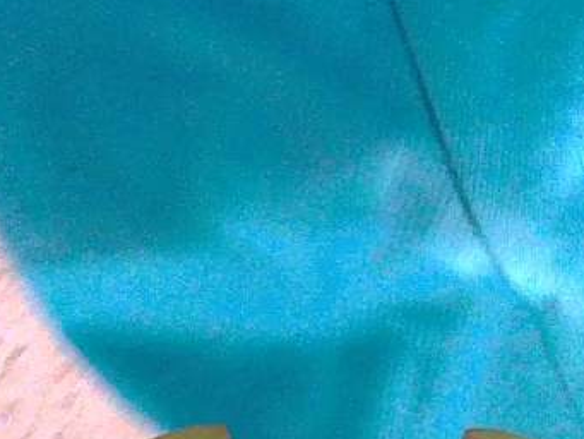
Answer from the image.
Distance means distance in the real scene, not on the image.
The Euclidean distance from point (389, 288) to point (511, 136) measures 3.9 centimetres.
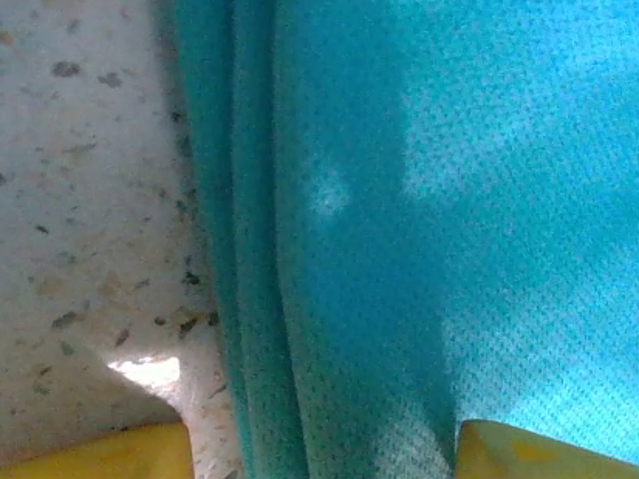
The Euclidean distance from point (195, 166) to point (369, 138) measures 2.2 centimetres.
